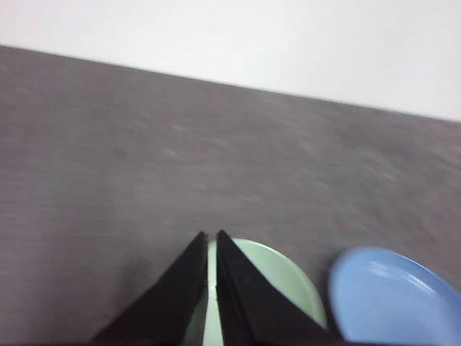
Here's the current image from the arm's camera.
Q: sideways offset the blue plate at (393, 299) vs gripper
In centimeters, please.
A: right: 22.4
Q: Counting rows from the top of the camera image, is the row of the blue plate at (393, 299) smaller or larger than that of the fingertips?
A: larger
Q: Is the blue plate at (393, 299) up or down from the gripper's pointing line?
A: down
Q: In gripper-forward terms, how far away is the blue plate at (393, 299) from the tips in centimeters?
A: 25.4
